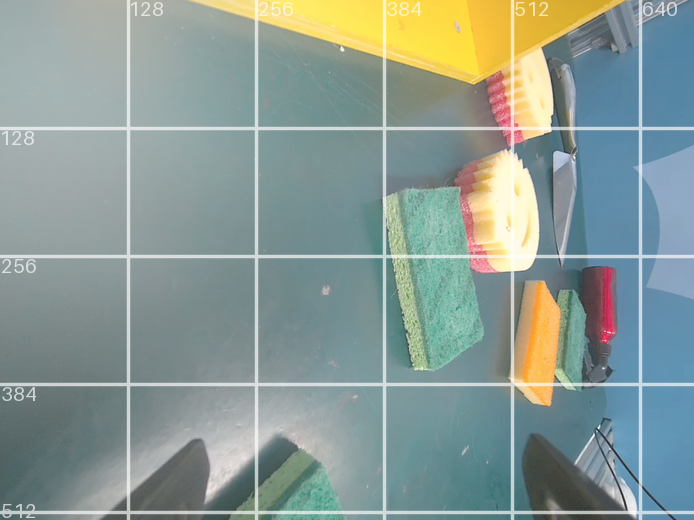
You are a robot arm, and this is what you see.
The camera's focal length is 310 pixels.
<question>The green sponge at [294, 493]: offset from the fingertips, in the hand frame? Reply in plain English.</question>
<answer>3.0 cm left, 5.2 cm down and 2.0 cm forward in the hand's frame.</answer>
